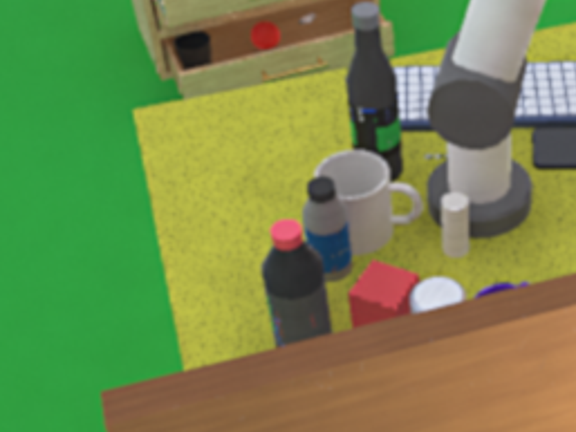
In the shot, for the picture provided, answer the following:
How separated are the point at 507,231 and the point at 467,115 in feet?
0.569

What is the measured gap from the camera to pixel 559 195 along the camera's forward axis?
1375mm

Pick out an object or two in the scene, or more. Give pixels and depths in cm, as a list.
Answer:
- block (382, 294): 121.5 cm
- bottle (294, 287): 115.6 cm
- mug (373, 209): 130.3 cm

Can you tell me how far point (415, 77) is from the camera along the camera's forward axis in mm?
1556

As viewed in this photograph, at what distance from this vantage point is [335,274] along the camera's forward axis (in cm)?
130.7

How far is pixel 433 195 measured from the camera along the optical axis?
1349 mm

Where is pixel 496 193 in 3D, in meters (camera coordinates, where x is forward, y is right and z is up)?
(1.325, 0.238, 0.026)

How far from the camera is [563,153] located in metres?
1.420

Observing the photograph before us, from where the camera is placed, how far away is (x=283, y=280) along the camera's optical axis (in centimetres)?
115.6

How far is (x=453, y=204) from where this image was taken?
127.5 centimetres

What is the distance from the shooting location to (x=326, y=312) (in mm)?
1206

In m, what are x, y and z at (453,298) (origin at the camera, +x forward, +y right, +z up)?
(1.090, 0.155, -0.078)
